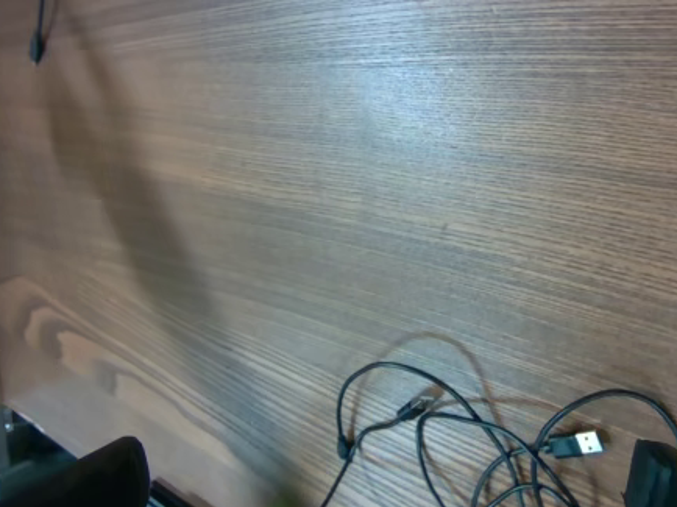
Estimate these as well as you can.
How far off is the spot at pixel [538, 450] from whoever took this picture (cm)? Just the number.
30.9
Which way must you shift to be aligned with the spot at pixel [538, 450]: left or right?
right
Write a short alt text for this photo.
Black USB cable on a brown wood-grain table
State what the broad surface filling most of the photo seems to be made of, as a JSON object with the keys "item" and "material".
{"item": "tabletop", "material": "wood or wood-look laminate"}
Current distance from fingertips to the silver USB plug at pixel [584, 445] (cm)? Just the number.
23.0
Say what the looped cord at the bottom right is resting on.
On the wood-grain tabletop
